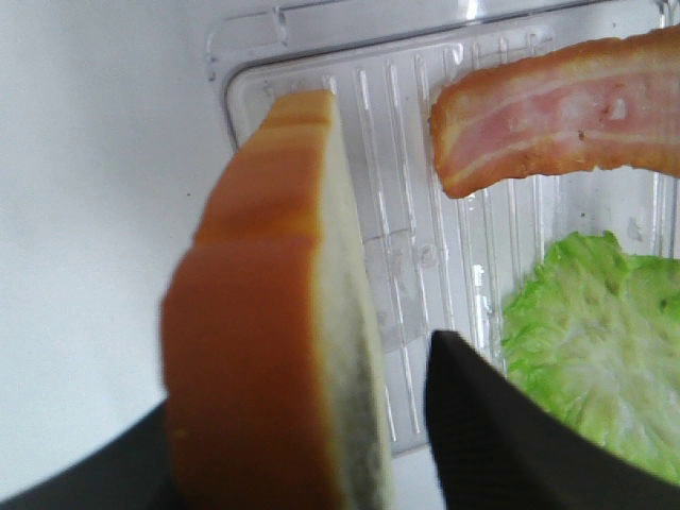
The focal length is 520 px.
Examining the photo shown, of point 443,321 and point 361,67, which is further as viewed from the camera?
point 443,321

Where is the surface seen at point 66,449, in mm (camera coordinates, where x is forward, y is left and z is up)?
(199, 102, -82)

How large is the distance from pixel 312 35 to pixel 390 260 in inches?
3.52

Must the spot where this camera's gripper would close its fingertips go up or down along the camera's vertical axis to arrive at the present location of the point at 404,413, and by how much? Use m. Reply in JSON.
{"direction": "down", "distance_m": 0.050}

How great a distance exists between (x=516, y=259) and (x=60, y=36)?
187 mm

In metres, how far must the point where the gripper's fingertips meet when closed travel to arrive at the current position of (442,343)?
0.03

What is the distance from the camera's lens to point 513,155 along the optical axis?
0.656 feet

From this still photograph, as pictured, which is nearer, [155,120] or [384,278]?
[155,120]

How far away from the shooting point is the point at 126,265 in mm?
184

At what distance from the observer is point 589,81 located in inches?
7.06

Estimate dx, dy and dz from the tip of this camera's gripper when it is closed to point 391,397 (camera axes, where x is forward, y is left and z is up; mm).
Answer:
(110, -23, -41)

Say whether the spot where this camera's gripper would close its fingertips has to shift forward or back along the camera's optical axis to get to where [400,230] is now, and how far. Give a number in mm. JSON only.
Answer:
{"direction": "forward", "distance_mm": 86}

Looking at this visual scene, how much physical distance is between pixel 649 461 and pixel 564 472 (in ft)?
0.57

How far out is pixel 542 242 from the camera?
0.741 feet

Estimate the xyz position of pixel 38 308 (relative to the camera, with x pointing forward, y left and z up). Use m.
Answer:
(0.181, 0.102, -0.026)

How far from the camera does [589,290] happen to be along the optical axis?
208 millimetres

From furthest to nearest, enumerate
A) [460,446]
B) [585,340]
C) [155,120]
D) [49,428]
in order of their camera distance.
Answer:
[585,340], [49,428], [155,120], [460,446]

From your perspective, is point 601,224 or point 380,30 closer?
point 380,30

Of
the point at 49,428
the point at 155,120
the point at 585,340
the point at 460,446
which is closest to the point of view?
the point at 460,446

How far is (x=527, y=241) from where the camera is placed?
0.22 m

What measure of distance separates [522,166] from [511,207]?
0.067ft

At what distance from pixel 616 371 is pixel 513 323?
4.2 cm

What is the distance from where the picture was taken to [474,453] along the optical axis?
87 millimetres

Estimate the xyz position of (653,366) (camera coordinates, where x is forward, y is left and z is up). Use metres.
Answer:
(0.191, -0.114, -0.049)

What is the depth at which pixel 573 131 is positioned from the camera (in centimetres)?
19.1

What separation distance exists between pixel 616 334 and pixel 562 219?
0.165 feet

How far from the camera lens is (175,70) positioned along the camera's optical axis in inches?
6.66
